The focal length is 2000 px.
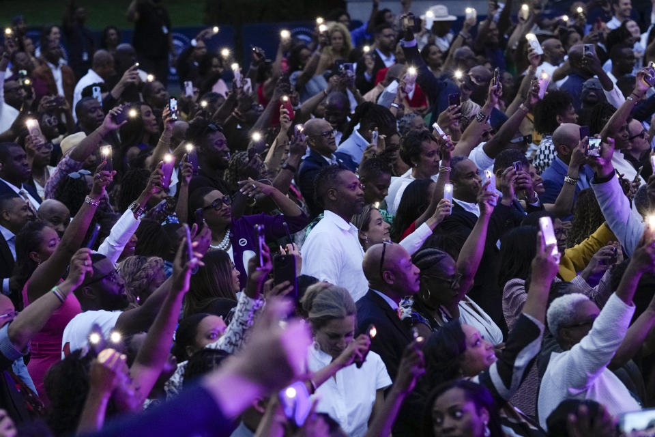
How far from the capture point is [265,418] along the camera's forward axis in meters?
6.16

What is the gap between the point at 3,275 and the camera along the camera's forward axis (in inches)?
508

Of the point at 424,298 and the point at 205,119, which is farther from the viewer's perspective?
the point at 205,119

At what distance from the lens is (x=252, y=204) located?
15187 millimetres

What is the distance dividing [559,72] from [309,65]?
3241mm

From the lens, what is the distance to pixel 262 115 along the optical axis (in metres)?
20.0

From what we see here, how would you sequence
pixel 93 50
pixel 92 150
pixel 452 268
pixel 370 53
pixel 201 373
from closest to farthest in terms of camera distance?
pixel 201 373, pixel 452 268, pixel 92 150, pixel 370 53, pixel 93 50

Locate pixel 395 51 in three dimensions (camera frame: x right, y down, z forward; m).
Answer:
(0.88, -2.16, 25.91)

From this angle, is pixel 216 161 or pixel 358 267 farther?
pixel 216 161

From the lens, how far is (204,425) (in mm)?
4312

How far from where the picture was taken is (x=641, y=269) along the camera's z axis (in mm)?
8352

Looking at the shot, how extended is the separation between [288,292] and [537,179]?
5.56 m

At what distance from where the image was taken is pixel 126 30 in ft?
128

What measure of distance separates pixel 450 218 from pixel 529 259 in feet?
5.79

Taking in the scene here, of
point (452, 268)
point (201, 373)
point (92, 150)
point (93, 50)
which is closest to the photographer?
point (201, 373)

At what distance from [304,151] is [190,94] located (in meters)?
8.58

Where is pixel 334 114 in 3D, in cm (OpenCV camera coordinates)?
(7, -102, 1969)

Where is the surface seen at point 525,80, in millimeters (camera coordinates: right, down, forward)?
(1893, -1313, 19141)

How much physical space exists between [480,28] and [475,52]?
0.37 m

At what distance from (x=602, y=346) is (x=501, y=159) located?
6666 millimetres

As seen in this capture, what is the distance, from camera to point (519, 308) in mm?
11172

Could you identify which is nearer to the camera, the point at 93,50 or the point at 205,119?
the point at 205,119

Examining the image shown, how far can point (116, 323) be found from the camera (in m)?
9.98
